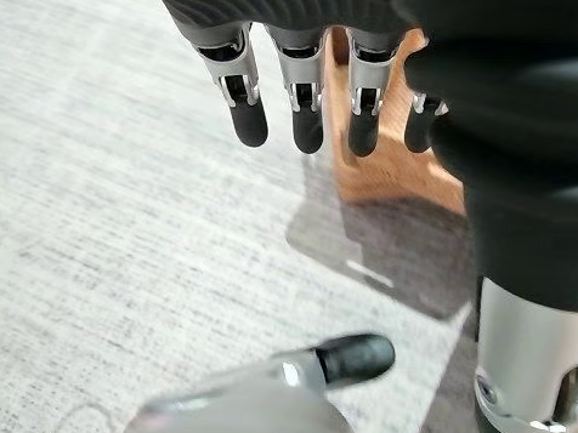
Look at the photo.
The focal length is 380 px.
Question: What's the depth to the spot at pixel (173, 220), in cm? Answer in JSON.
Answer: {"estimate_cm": 63.3}

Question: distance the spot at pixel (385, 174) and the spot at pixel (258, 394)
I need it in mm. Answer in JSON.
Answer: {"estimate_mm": 332}

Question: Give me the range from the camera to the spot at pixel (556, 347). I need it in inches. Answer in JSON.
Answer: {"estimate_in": 2.4}

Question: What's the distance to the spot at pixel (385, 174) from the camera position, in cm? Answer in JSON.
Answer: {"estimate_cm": 47.0}

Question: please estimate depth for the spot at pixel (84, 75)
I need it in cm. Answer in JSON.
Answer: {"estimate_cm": 73.8}

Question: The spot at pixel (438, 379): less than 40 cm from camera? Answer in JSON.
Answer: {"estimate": false}

